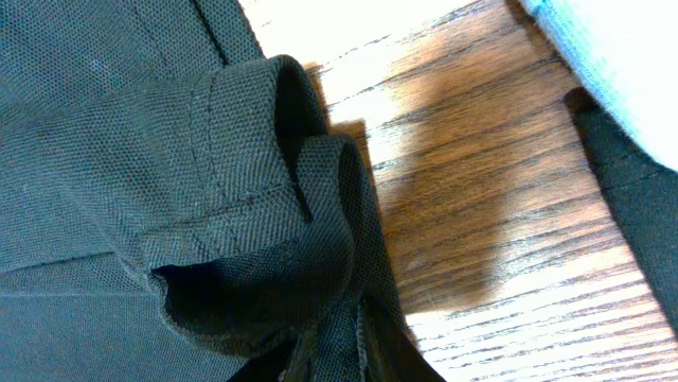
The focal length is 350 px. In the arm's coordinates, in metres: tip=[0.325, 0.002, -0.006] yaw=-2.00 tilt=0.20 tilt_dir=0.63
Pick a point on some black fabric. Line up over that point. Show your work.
Black fabric: at (639, 184)
Spot straight below the gripper: (335, 316)
Error right in the picture: about 0.065 m
Error up in the picture: about 0.042 m
Picture right, in the arm's axes = (cos(yaw), sin(yaw)) = (cos(-2.00), sin(-2.00)) = (-0.416, -0.909)
Picture up, in the arm's axes = (-sin(yaw), cos(yaw)) = (0.909, -0.416)
Move = error right * picture right + error up * picture up = 0.065 * (-0.416, -0.909) + 0.042 * (0.909, -0.416) = (0.011, -0.077) m
Target = tip + move = (0.325, 0.002) + (0.011, -0.077) = (0.336, -0.075) m
Distance to move = sqrt(0.011^2 + (-0.077)^2) = 0.078 m
Lined up to begin with (within 0.02 m)? 0.078 >= 0.02, so no
